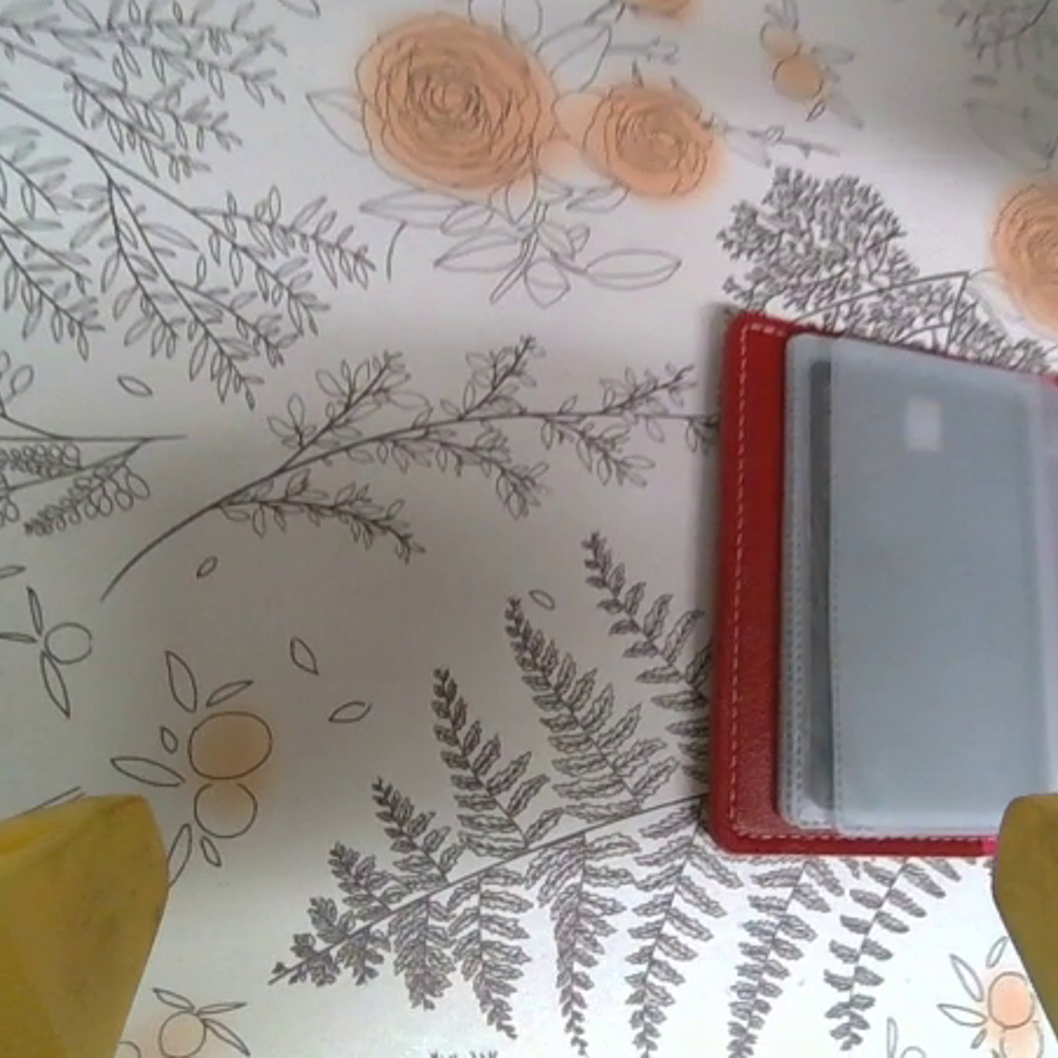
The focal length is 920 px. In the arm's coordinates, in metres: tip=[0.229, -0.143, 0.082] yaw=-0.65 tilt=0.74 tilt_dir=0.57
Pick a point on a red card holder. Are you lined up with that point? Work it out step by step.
Red card holder: at (745, 822)
Going straight down, the gripper lands at: (489, 785)
Offset right in the picture ≈ 0.045 m
Offset up in the picture ≈ -0.007 m
Picture right, in the arm's axes = (cos(yaw), sin(yaw)) = (cos(-0.65), sin(-0.65)) = (0.796, -0.605)
Picture up, in the arm's axes = (-sin(yaw), cos(yaw)) = (0.605, 0.796)
Move = offset right × picture right + offset up × picture up = 0.045 × (0.796, -0.605) + (-0.007) × (0.605, 0.796) = (0.032, -0.033) m
New position = tip + move = (0.229, -0.143) + (0.032, -0.033) = (0.261, -0.176) m
Distance to move = √(0.032² + (-0.033)²) = 0.046 m
Lined up (within 0.02 m)? 0.046 ≥ 0.02, so no
